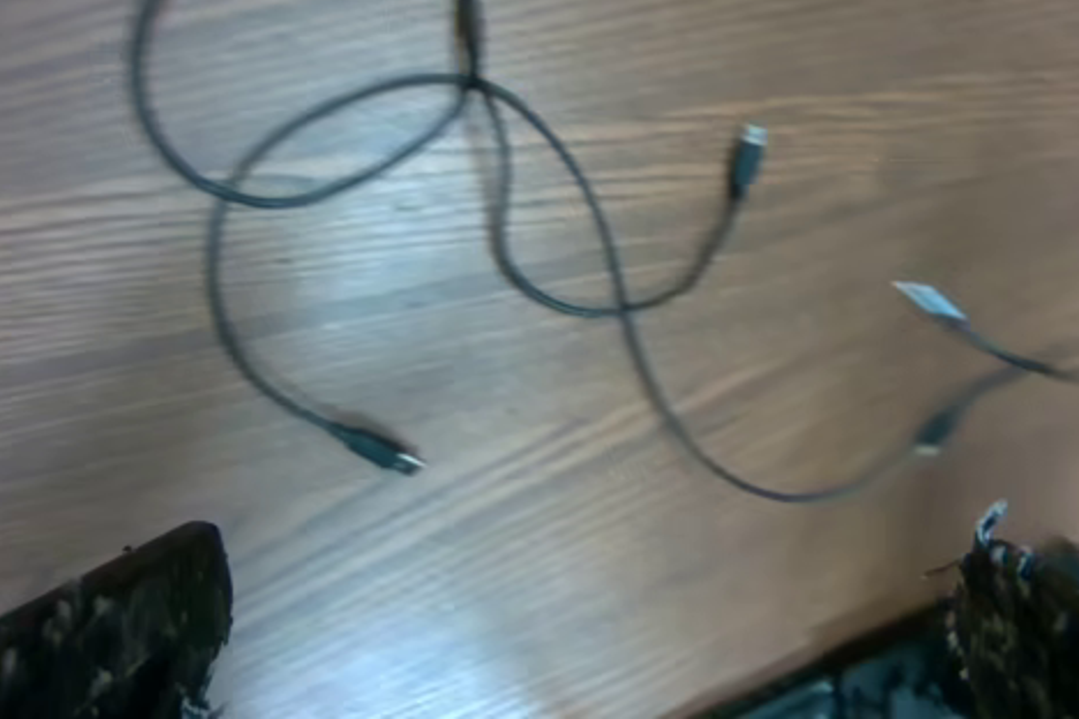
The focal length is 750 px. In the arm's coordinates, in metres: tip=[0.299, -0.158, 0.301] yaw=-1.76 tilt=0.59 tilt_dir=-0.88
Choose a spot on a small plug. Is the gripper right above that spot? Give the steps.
Small plug: pixel (383, 452)
Spot straight below the gripper: (362, 359)
Offset right in the picture ≈ 0.009 m
Offset up in the picture ≈ -0.047 m
Picture right, in the arm's axes = (cos(yaw), sin(yaw)) = (cos(-1.76), sin(-1.76)) = (-0.188, -0.982)
Picture up, in the arm's axes = (-sin(yaw), cos(yaw)) = (0.982, -0.188)
Move = offset right · picture right + offset up · picture up = 0.009 · (-0.188, -0.982) + (-0.047) · (0.982, -0.188) = (-0.048, 0.000) m
Target = tip + move = (0.299, -0.158) + (-0.048, 0.000) = (0.251, -0.158) m
Distance to move = √((-0.048)² + 0.000²) = 0.048 m
Lined up (within 0.02 m)? 0.048 ≥ 0.02, so no
